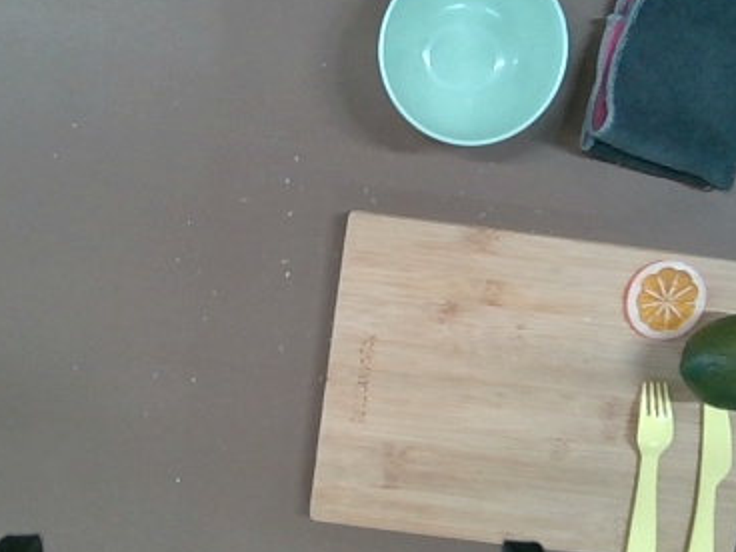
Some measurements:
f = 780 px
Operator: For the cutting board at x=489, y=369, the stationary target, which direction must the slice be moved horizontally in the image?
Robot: left
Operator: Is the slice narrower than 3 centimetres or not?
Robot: no
